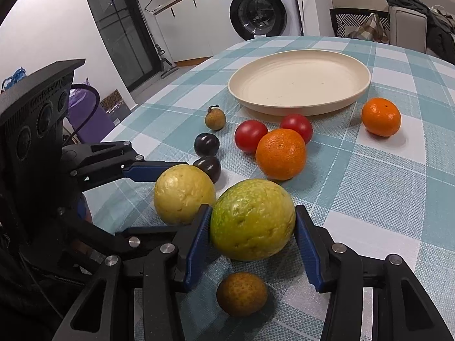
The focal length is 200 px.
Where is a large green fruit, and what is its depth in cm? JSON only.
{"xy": [253, 217], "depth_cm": 9.5}
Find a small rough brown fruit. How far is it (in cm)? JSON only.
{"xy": [242, 293], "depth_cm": 8.6}
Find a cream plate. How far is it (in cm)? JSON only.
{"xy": [306, 82], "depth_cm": 26.4}
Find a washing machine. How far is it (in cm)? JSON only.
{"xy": [260, 5], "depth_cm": 124.7}
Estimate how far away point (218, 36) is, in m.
1.60
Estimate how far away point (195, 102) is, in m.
0.31
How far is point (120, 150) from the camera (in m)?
0.16
